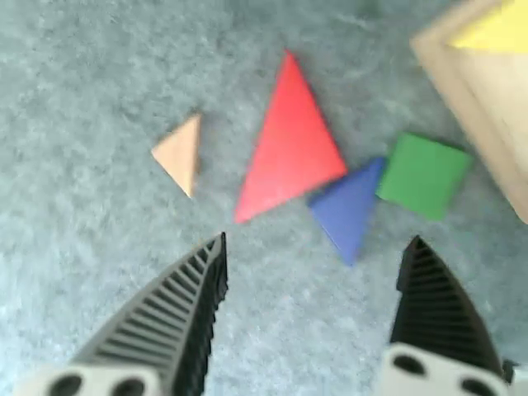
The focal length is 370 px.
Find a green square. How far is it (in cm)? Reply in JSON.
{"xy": [426, 169], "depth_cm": 19.3}
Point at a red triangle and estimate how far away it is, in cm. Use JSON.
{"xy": [295, 158], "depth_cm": 19.8}
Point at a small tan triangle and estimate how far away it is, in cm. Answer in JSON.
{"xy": [175, 153], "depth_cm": 20.2}
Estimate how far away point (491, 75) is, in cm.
18.3
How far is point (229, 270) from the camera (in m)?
0.233
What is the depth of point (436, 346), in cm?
8.0
